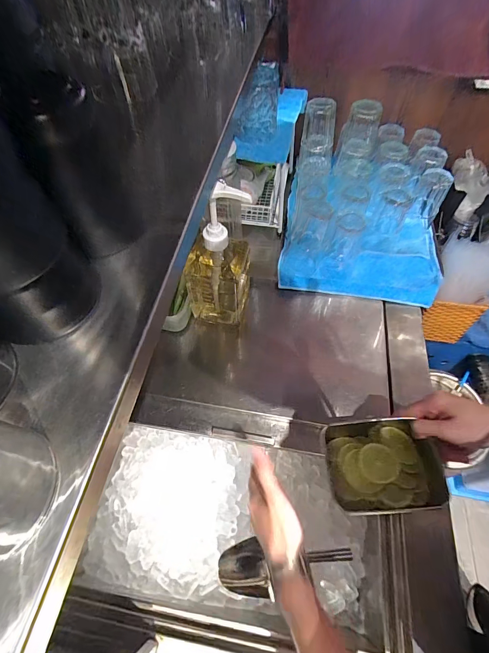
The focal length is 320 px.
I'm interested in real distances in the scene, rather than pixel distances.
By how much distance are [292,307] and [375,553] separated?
17.99 inches

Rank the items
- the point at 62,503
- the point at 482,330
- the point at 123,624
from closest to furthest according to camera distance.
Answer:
the point at 62,503 → the point at 123,624 → the point at 482,330

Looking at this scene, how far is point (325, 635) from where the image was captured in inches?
11.58

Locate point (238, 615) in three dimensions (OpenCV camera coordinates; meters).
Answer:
(-0.009, 0.438, 0.490)

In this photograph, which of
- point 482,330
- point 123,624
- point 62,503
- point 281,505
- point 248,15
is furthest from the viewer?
point 482,330

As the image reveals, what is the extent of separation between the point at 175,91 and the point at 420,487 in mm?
656

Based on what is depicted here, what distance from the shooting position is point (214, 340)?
64.4 centimetres

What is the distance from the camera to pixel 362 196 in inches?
24.83

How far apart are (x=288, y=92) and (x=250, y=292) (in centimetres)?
43.6

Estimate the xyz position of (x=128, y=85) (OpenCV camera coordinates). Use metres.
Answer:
(-0.157, -0.326, 0.439)

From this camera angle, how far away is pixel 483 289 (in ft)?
2.233

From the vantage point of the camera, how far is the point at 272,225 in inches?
29.45

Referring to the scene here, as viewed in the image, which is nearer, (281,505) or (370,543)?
(281,505)

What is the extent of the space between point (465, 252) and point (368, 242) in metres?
0.192

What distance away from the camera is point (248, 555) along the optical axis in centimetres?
50.6

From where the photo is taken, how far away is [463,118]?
2.567 ft

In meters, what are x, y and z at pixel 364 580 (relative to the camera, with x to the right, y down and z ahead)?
(0.200, 0.423, 0.539)

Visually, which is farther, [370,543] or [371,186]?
[371,186]

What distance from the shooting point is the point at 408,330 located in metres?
0.634

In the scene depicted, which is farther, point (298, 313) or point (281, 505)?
point (298, 313)

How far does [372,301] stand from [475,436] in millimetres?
353

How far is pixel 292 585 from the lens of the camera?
31.1 centimetres

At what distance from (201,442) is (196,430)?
6.3 cm
